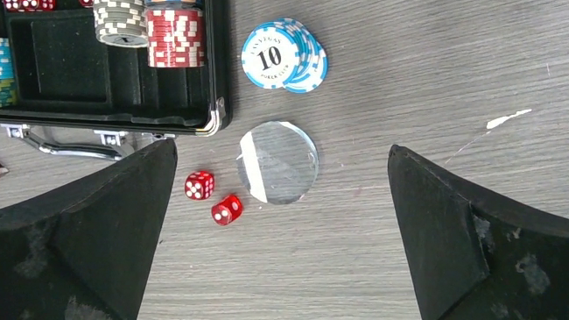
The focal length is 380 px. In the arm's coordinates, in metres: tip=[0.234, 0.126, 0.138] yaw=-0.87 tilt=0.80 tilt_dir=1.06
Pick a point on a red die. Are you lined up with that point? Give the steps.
Red die: pixel (228, 209)
Spot straight below the gripper: (342, 110)
Error right in the image ~ -0.083 m
Error up in the image ~ -0.080 m
Image right, in the arm's axes = (cos(yaw), sin(yaw)) = (cos(-0.87), sin(-0.87)) = (0.645, -0.764)
Image up, in the arm's axes = (-sin(yaw), cos(yaw)) = (0.764, 0.645)
Move = error right * image right + error up * image up = -0.083 * (0.645, -0.764) + (-0.080) * (0.764, 0.645) = (-0.115, 0.012) m
Goal = tip + move = (0.234, 0.126) + (-0.115, 0.012) = (0.119, 0.138) m
Length of the move = sqrt((-0.115)**2 + 0.012**2) = 0.116 m
Lined up (within 0.02 m)? 0.116 >= 0.02, so no
